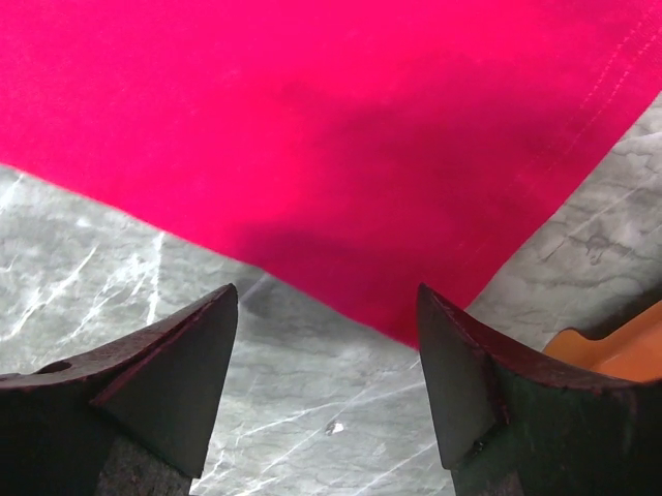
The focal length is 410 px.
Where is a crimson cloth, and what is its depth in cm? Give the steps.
Location: (368, 149)
Edge pixels: (30, 173), (588, 173)
Size in the image = 588 - 30 = 558 px
Real size ≈ 18.6 cm
Distance = focal length · real size / size in the image = 410 · 18.6 / 558 = 13.7 cm
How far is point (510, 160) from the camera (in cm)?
13.6
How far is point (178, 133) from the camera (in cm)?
12.5
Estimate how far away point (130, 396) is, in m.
0.074
